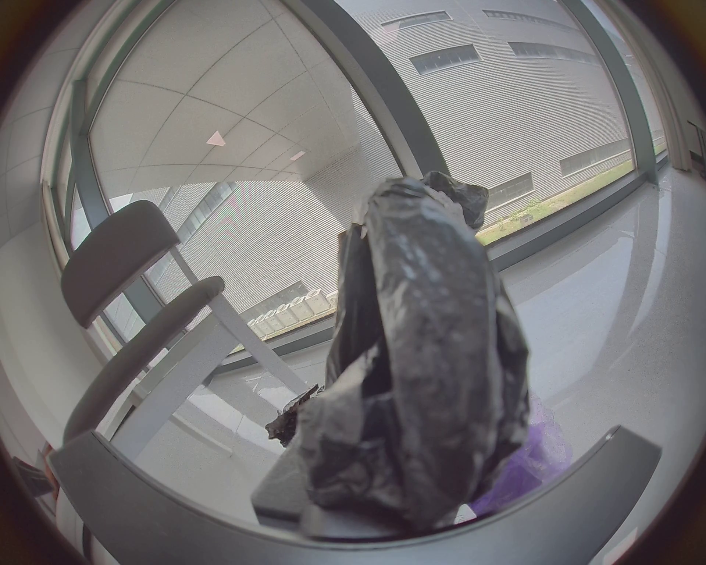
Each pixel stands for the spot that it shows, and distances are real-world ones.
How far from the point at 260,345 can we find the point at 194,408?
3.682ft

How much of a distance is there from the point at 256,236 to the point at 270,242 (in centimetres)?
5.9

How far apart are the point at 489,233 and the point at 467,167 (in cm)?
23.7

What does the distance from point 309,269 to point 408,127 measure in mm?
525

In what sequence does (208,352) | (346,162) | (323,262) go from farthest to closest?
(323,262), (346,162), (208,352)

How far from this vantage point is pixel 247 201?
584mm

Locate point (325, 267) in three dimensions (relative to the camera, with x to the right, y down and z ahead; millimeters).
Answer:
(-91, -52, 665)

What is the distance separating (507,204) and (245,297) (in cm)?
108.0

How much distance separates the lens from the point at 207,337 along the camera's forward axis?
19.7 cm

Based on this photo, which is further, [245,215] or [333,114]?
[245,215]

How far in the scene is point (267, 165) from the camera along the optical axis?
0.506 metres

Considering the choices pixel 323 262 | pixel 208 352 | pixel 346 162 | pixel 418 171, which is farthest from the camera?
pixel 323 262

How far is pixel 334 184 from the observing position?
0.542 m

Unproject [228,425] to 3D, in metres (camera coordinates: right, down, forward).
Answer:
(-0.486, 0.566, 0.558)

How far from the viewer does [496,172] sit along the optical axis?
46.2 centimetres

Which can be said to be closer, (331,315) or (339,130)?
(339,130)

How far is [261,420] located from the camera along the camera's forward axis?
0.526 m

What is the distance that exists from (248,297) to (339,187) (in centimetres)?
58.9

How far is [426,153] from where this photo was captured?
351 mm

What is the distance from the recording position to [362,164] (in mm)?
511

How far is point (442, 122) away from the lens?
0.419 meters

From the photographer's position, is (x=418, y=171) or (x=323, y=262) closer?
(x=418, y=171)

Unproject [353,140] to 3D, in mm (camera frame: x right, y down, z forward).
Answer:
(7, -414, 480)
